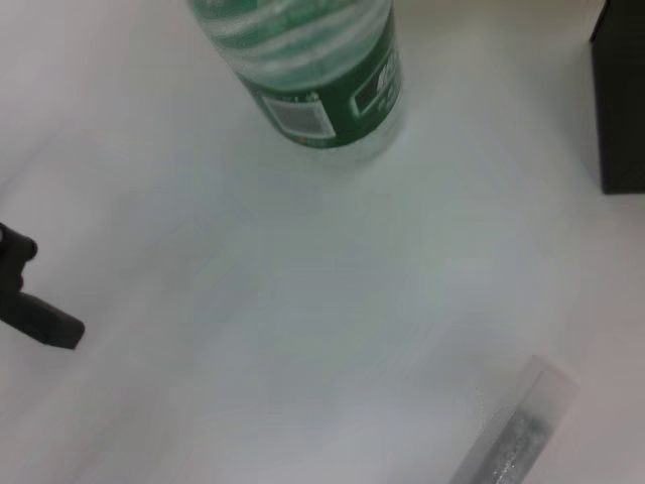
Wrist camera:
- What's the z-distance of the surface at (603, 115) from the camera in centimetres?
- about 24.3 cm
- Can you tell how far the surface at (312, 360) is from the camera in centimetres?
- about 24.9 cm
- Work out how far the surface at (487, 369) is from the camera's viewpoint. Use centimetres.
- about 23.6 cm
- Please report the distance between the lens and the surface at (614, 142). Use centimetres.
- about 23.4 cm
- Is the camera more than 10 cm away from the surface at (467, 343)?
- yep
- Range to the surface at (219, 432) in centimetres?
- about 24.9 cm
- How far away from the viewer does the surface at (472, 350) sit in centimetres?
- about 23.9 cm
